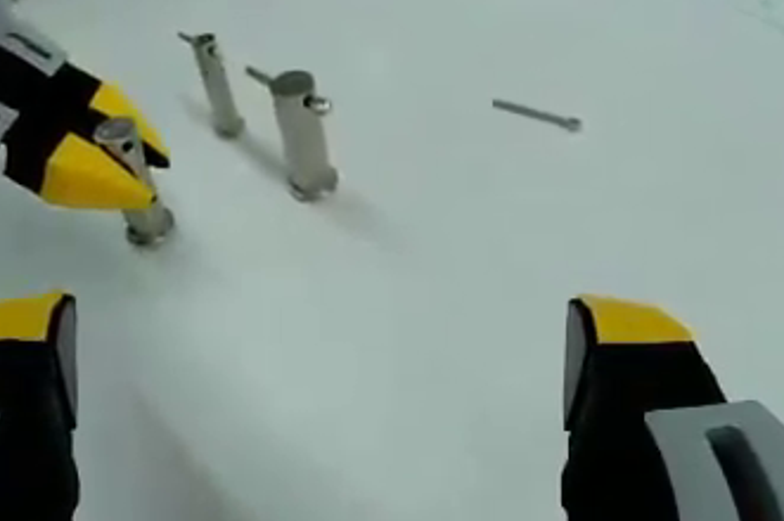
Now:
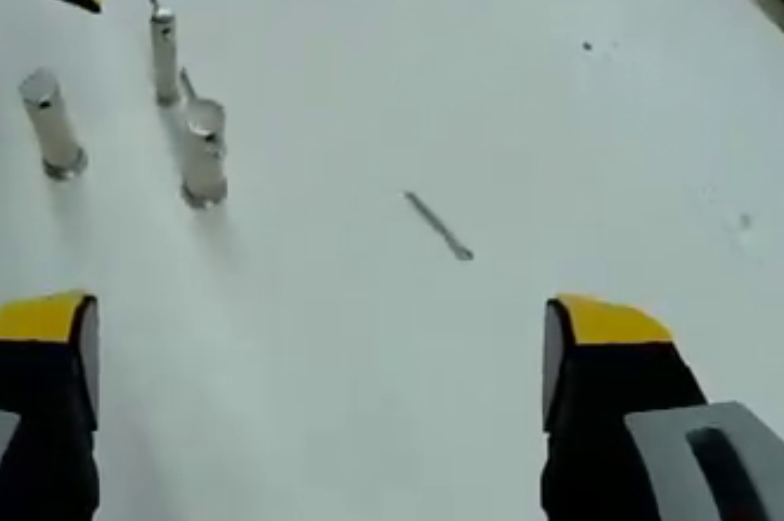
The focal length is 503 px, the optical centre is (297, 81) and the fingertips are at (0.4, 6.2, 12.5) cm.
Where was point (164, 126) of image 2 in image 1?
[242, 153]
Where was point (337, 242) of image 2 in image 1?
[462, 166]
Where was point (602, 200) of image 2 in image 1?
[650, 39]
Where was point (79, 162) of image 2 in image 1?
[165, 222]
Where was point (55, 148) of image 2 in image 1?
[138, 214]
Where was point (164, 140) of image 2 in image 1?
[249, 164]
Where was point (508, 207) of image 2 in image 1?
[581, 76]
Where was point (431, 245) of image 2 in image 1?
[542, 131]
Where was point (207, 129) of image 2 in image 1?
[301, 93]
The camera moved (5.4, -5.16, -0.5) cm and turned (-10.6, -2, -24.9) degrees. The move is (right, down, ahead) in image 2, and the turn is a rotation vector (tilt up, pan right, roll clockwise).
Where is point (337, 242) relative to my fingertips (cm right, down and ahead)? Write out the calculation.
Match in image 1: (462, 166)
Lens distortion: small
With the camera's turn undone = (462, 166) rotated by (10.6, 2, 24.9) degrees = (446, 139)
Shift in x = 446 - 337 = 109 px
Pixels from centre = 446 - 297 = 149 px
Depth = (focal length * move right - pixels from centre * move ahead) / shift = (503 * 5.4 - 149 * (-0.5)) / 109 = (2716.2 - (-74.5)) / 109 = 2790.7 / 109 = 25.6 cm
Right of the camera: about 2.1 cm
Down from the camera: about 8.5 cm
Offset = (right, down, depth) - fingertips = (2.1, 8.5, 25.6) - (0.4, 6.2, 12.5) = (1.7, 2.3, 13.1) cm
Would the fingertips close on that exact spot? no
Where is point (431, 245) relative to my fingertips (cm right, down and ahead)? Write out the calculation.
Match in image 1: (542, 131)
Lens distortion: too large to triangulate
Estimated depth: about 25.7 cm
Right of the camera: about 7.3 cm
Down from the camera: about 8.9 cm
Offset = (right, down, depth) - fingertips = (7.3, 8.9, 25.7) - (0.4, 6.2, 12.5) = (6.9, 2.7, 13.2) cm
Would the fingertips close on that exact spot? no
